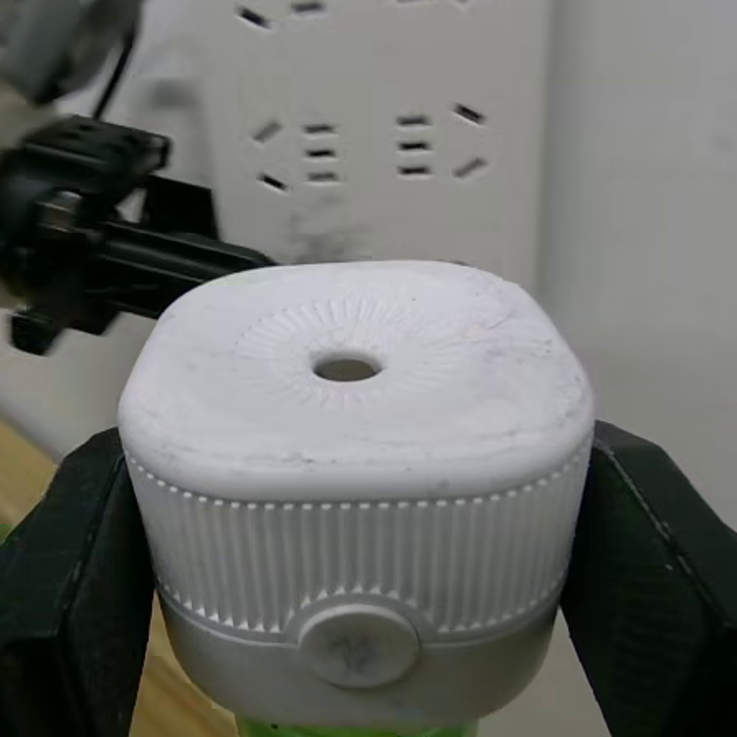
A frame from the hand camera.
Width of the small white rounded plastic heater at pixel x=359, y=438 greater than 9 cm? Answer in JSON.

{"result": false}

